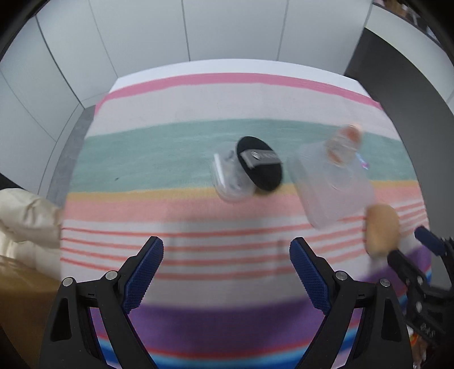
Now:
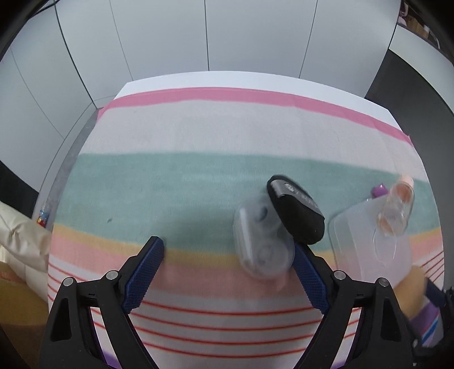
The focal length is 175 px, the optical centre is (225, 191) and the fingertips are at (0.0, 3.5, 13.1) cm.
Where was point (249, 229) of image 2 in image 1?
[221, 165]
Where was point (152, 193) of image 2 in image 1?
[149, 154]
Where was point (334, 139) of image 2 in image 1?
[294, 104]
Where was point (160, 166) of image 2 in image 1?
[154, 136]
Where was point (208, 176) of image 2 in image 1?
[190, 137]
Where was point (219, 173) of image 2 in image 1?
[198, 134]
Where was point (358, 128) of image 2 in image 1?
[319, 95]
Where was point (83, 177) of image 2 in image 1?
[92, 154]
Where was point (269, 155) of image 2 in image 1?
[237, 119]
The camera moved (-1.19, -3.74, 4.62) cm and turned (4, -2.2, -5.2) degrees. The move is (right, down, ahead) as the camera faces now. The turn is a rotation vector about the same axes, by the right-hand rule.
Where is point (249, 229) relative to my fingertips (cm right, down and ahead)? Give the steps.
Same point in image 1: (221, 165)
Lens distortion: small
With the camera's turn undone = (221, 165) rotated by (-4, 2.2, 5.2) degrees = (230, 177)
Shift in y = 177 - 229 = -52 px
Pixels from centre = 177 - 191 = -14 px
Depth = (focal length × move down - pixels from centre × move ahead) / shift = (175 × (-3.74) - (-14) × 4.62) / (-52) = (-654.5 - (-64.68)) / (-52) = -589.82 / (-52) = 11.3 cm
Right of the camera = (x - centre x) × depth / focal length = (249 - 225) × 11.3 / 175 = 1.5 cm
Down from the camera = (y - centre y) × depth / focal length = (229 - 191) × 11.3 / 175 = 2.5 cm
From the fingertips = (right, down, depth) - fingertips = (1.5, 2.5, 11.3) - (0.0, 3.5, 13.1) = (1.5, -1.0, -1.8) cm
Would closing now pinch that exact spot? maybe
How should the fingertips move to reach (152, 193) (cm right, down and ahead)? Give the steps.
Same point in image 1: (149, 154)
Lens distortion: too large to triangulate
Estimated depth ≈ 13.6 cm
Right of the camera ≈ -6.1 cm
Down from the camera ≈ 0.1 cm
From the fingertips = (right, down, depth) - fingertips = (-6.1, 0.1, 13.6) - (0.0, 3.5, 13.1) = (-6.1, -3.4, 0.5) cm
Would closing now pinch that exact spot? no
